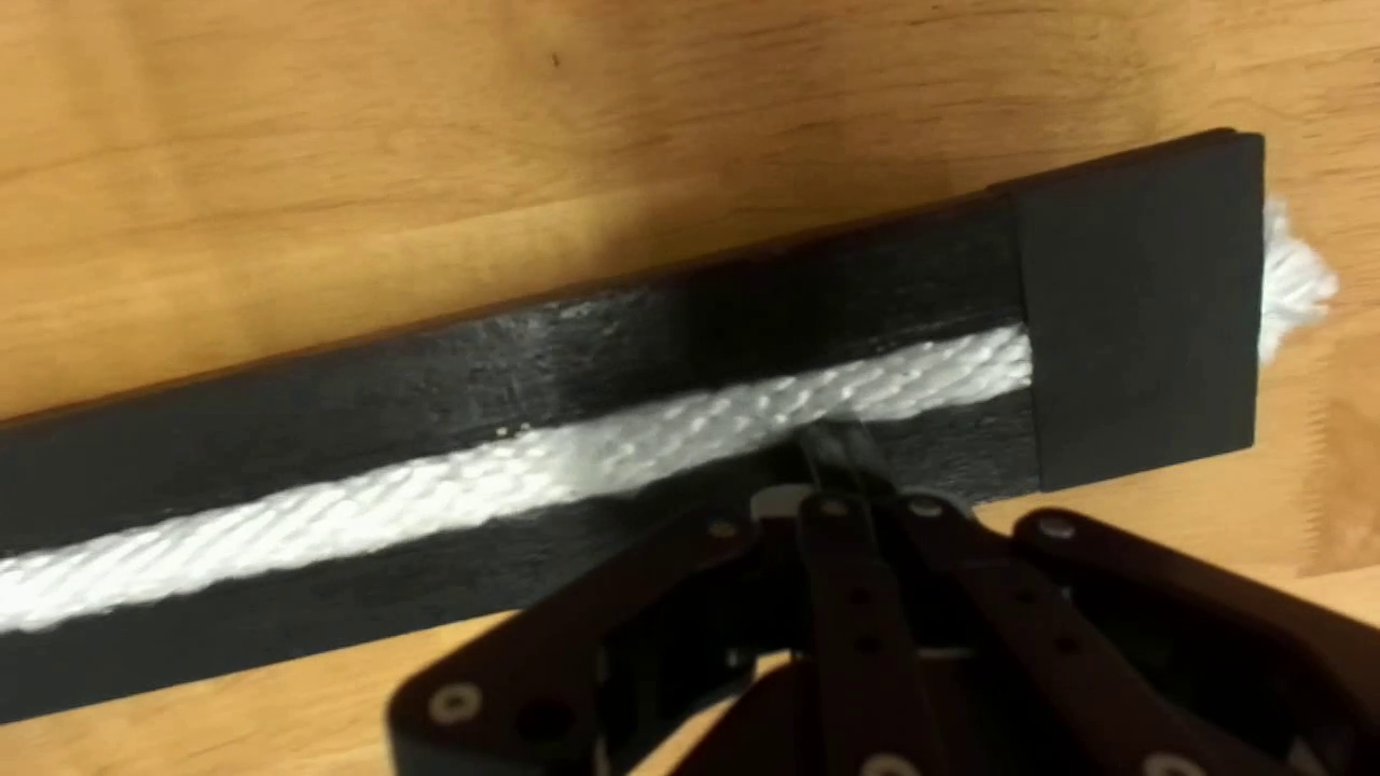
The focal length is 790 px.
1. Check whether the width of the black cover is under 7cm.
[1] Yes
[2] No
[1] Yes
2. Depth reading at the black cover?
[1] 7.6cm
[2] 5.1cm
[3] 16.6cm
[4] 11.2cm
[3] 16.6cm
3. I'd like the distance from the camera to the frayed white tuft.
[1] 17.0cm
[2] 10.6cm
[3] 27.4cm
[1] 17.0cm
